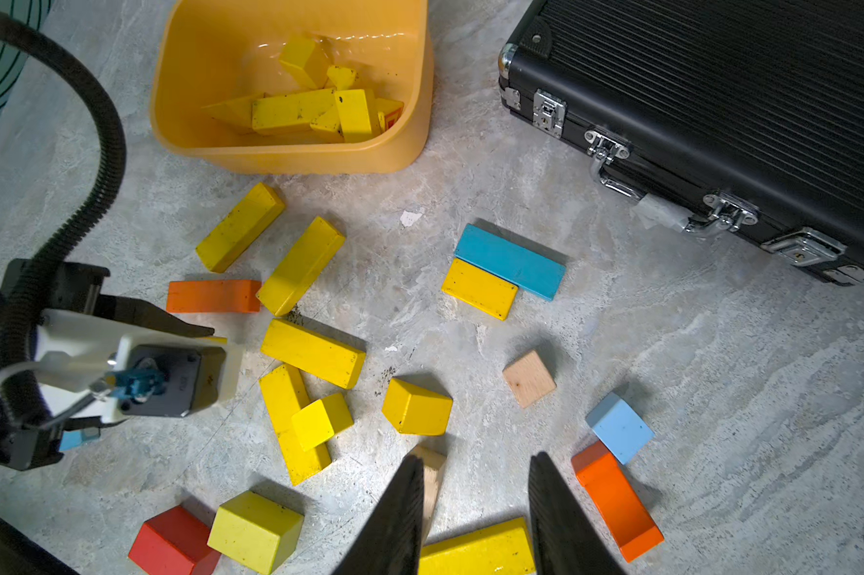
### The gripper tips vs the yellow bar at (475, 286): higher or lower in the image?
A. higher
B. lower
B.

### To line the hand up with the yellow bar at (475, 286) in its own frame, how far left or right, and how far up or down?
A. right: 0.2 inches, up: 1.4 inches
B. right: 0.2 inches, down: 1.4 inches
B.

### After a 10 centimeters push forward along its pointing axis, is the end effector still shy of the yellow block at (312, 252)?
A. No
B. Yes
B.

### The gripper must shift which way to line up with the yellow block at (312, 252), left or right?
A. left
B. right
A.

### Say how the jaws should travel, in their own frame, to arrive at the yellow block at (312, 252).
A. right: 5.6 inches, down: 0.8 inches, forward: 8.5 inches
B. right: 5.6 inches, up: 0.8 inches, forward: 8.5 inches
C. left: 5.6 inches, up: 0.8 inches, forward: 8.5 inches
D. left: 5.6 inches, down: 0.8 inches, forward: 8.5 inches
D.

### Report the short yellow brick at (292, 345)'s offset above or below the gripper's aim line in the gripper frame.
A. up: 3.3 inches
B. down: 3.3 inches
B.

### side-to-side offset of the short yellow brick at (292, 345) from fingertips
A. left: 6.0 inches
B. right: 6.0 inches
A.

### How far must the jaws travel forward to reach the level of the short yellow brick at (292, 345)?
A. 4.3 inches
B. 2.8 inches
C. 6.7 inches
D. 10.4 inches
C.

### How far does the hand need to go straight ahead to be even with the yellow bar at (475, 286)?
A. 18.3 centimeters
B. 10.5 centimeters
A.

